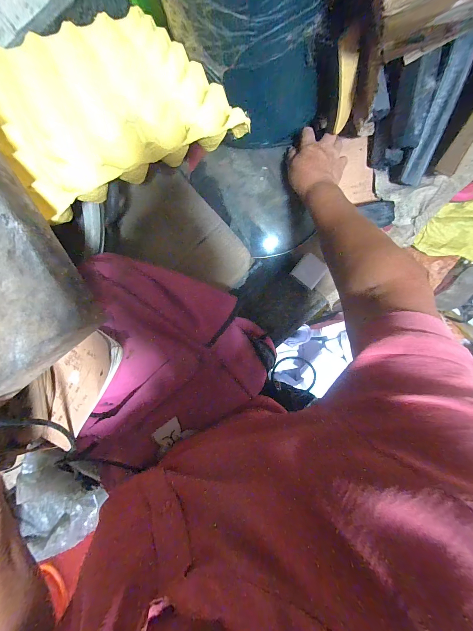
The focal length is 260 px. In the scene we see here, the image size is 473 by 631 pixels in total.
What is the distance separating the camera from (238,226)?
46.0 cm

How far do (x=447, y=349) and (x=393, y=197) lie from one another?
373 millimetres

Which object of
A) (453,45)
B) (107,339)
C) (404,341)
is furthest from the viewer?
(453,45)

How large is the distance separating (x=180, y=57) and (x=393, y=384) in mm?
443

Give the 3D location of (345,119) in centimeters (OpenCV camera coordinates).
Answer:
(16.3, -29.4, 38.3)

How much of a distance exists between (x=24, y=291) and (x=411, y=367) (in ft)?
1.03

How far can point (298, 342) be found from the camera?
805 mm

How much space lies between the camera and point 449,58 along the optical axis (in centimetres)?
35.1

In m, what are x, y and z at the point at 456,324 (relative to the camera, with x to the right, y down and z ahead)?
(1.049, 0.043, 1.221)

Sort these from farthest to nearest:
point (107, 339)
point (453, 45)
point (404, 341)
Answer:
point (453, 45), point (107, 339), point (404, 341)

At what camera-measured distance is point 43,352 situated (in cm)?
21.3

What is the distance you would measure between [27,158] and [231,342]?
1.051ft

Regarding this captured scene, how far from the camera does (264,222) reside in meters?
0.47

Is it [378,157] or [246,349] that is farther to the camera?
[378,157]

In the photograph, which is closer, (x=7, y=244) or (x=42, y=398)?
(x=7, y=244)

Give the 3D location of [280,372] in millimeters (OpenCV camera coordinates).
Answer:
(167, 216, 976)

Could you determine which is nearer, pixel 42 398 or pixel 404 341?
pixel 404 341

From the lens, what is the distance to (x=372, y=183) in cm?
46.5

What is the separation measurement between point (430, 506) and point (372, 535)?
3.9cm

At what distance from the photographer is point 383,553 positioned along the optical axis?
0.14m

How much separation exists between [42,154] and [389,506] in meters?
0.43

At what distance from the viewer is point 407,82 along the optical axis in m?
0.37

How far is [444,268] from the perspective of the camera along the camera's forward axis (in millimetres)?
1017
